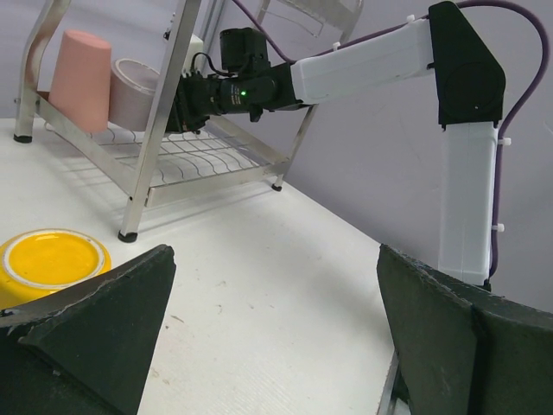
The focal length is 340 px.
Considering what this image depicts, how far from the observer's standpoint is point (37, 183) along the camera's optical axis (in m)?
0.46

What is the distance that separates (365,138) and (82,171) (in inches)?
21.90

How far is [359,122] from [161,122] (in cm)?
49.5

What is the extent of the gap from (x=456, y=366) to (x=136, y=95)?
0.58m

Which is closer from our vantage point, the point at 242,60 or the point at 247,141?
the point at 242,60

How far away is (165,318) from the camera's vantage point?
1.196 feet

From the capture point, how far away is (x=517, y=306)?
0.269 feet

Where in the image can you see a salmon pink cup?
(79, 69)

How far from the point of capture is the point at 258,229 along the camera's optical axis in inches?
23.31

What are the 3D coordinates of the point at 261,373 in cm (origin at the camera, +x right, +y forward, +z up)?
(-1.6, 35.6, -17.2)

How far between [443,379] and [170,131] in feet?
1.85

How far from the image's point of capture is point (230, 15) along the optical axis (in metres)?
0.82

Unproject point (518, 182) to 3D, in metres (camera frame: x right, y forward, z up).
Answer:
(0.462, 0.639, 0.053)

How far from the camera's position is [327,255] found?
615mm

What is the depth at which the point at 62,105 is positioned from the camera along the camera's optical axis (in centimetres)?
49.1

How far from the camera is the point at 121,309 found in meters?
0.10

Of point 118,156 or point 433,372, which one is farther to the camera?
point 118,156

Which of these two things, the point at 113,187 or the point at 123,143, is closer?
the point at 113,187
